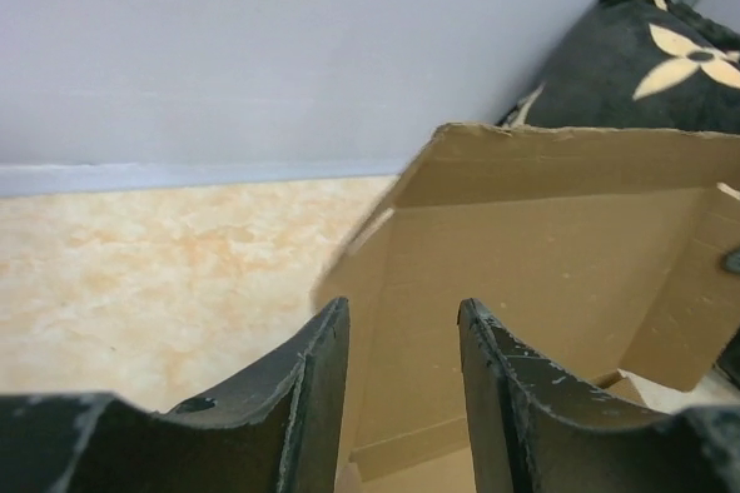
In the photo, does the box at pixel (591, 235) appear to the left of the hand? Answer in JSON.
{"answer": false}
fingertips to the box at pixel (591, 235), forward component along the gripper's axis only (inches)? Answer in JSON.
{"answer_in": 4.7}
